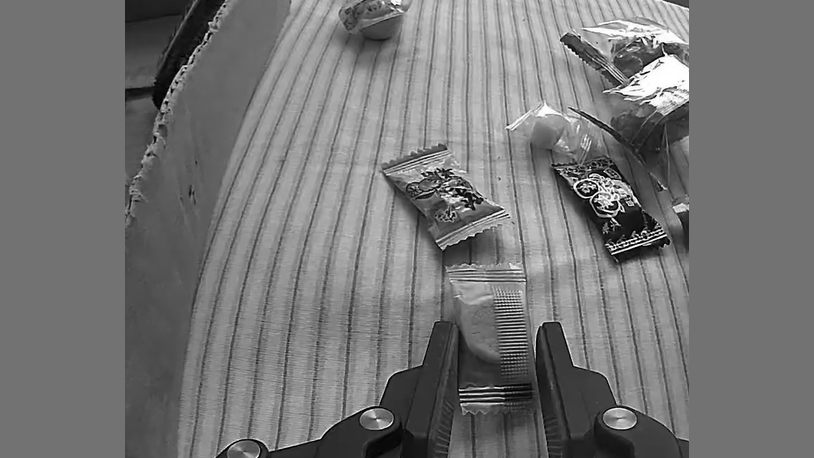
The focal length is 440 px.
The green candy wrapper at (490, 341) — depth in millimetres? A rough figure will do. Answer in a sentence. It's roughly 120 millimeters from the lens.
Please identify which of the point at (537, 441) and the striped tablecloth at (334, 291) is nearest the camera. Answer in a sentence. The point at (537, 441) sits closer.
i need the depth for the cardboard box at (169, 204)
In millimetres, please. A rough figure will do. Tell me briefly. Close to 101 millimeters.
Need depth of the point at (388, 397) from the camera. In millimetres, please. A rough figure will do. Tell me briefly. Roughly 91 millimeters.
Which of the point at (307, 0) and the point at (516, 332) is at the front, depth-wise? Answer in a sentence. I'd say the point at (516, 332).
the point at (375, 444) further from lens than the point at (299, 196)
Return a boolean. false
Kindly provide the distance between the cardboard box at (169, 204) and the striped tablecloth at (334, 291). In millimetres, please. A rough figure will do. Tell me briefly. Straight line: 58 millimeters.
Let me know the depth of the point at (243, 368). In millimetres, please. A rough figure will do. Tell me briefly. About 122 millimeters from the camera.
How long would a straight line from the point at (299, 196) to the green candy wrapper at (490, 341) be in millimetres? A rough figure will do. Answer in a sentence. It comes to 85 millimeters.
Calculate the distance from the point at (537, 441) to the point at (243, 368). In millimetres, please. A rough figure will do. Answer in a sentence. The distance is about 88 millimeters.
